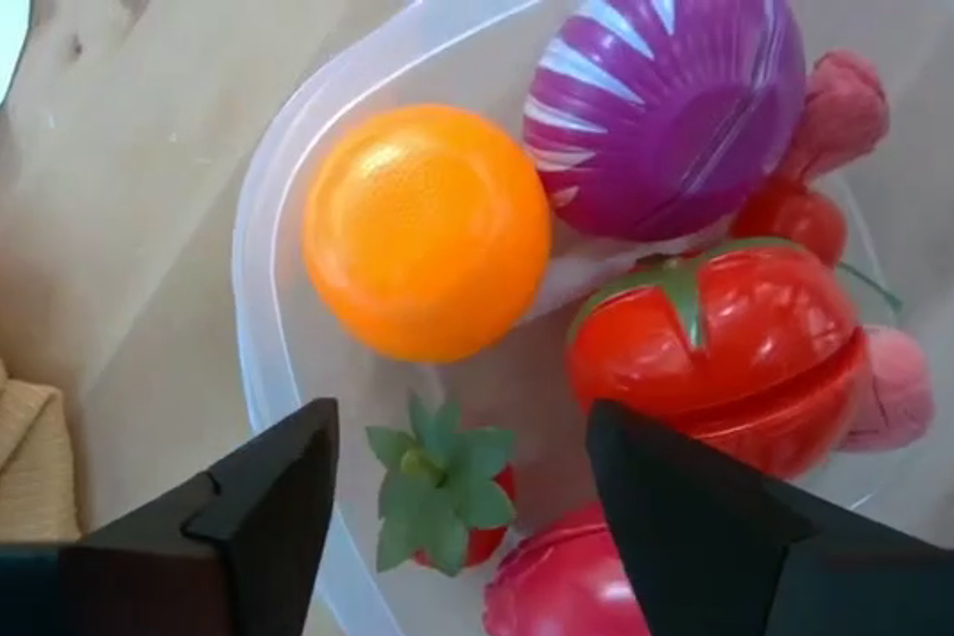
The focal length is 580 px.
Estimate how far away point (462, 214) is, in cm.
10.2
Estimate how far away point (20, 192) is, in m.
0.147
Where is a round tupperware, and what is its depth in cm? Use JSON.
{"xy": [451, 52], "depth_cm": 14.4}
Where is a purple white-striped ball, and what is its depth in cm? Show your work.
Location: (666, 97)
Opposite edges: (525, 120), (797, 120)
Size in pixels = 797 - 525 = 272 px
Actual size: about 4.8 cm
Distance from the camera = focal length * actual size / size in pixels = 580 * 4.8 / 272 = 10.2 cm
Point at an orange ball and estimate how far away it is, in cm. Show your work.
Location: (428, 212)
Opposite edges: (426, 106), (426, 360)
Size in pixels = 360 - 106 = 254 px
Actual size: about 4.7 cm
Distance from the camera = focal length * actual size / size in pixels = 580 * 4.7 / 254 = 10.7 cm
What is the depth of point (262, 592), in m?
0.068
